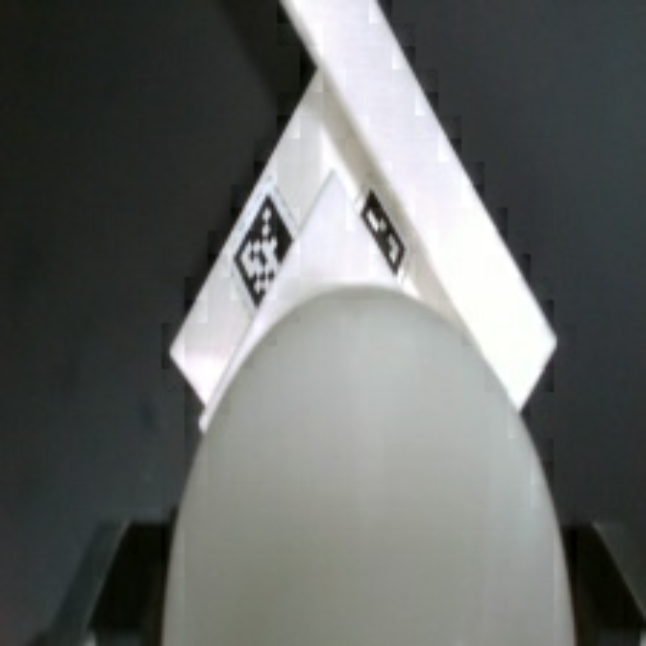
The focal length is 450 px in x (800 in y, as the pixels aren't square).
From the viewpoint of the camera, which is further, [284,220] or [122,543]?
[284,220]

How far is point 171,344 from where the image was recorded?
0.193 metres

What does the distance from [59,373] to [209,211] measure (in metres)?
0.074

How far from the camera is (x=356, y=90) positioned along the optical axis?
0.510 ft

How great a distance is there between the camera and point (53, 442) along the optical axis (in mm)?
195

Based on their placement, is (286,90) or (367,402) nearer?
(367,402)

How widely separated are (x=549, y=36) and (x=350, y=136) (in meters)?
0.086

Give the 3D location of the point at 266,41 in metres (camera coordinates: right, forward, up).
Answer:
(-0.024, 0.181, 0.062)

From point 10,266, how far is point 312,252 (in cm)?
13.7

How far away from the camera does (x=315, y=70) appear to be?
0.600ft

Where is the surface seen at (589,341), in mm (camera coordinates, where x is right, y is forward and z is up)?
(116, 202, -6)

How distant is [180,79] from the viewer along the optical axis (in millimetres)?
181

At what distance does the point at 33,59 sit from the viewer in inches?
6.99

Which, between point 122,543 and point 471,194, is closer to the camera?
point 122,543

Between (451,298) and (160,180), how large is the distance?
0.387 feet

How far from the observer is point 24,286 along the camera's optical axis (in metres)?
0.187

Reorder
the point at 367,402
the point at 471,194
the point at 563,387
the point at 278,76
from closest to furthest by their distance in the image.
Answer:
the point at 367,402
the point at 471,194
the point at 278,76
the point at 563,387

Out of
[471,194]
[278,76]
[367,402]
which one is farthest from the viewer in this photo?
[278,76]

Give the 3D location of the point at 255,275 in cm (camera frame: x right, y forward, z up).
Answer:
(-2.8, 17.6, 0.9)

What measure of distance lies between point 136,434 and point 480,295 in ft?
0.475

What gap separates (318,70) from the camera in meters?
0.178

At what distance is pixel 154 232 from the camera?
0.187 meters
